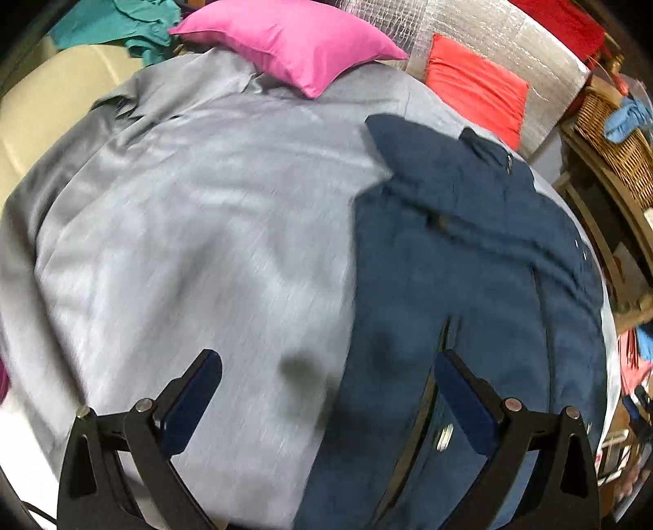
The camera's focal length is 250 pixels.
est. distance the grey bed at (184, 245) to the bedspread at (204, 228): 2.2 cm
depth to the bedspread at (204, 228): 18.6 cm
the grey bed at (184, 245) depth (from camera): 17.6 cm
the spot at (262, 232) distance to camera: 19.1 cm
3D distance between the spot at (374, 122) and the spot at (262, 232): 24.6 cm
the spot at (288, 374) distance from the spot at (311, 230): 11.3 cm
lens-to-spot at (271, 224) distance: 19.7 cm
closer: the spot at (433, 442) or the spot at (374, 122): The spot at (433, 442)
